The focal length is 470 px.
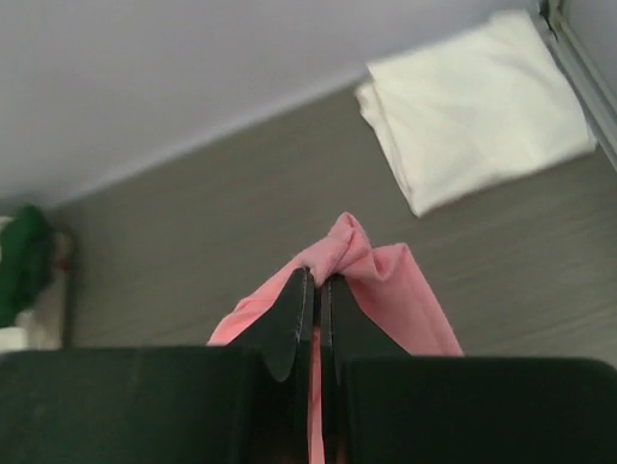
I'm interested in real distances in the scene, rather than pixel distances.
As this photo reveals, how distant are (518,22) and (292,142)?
1.149 feet

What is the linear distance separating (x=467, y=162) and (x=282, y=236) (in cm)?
26.2

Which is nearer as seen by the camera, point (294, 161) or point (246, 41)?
point (246, 41)

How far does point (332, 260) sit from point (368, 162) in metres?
0.517

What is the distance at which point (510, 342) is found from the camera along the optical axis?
508mm

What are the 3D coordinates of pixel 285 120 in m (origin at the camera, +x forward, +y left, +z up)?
(0.713, 0.034, 0.169)

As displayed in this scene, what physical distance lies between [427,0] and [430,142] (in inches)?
7.69

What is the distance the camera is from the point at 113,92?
0.634m

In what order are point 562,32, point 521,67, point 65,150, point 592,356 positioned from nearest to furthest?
point 592,356
point 521,67
point 562,32
point 65,150

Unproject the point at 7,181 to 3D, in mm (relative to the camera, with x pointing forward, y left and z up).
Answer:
(743, 468, 79)

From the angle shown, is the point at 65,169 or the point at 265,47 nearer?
the point at 265,47

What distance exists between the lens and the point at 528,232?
0.541 metres

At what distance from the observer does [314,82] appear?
69.9 cm

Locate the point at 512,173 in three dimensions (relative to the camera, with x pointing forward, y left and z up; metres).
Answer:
(0.556, -0.247, 0.071)

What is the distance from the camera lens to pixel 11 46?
543 millimetres

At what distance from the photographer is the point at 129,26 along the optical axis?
0.554 m

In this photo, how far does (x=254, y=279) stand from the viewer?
0.639 meters

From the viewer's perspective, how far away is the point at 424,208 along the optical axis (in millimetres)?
580

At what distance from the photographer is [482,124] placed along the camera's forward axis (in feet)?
1.893

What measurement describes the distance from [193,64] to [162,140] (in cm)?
15.9

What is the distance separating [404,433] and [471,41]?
680 mm

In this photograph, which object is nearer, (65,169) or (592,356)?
(592,356)

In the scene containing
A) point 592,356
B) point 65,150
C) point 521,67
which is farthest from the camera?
point 65,150
